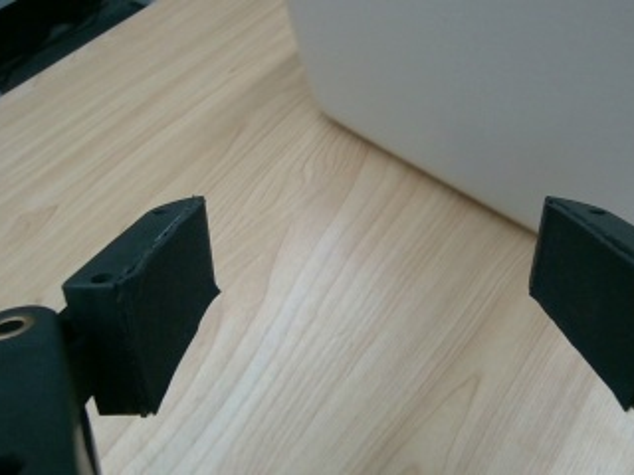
**Find the real distance, not the image one, between the spot at pixel column 486, row 52 and the spot at pixel column 438, row 48. A rough figure will do. Use a full sentence.**
The segment joining the spot at pixel column 486, row 52 and the spot at pixel column 438, row 48 has a length of 24 millimeters.

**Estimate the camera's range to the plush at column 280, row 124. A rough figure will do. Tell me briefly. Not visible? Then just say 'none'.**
none

**In this picture, how far from the camera is the bin at column 539, row 90? A rough figure will do. Use a full sentence. Not visible? Then just say 'none'.**
The distance from the camera to the bin at column 539, row 90 is 169 millimeters.

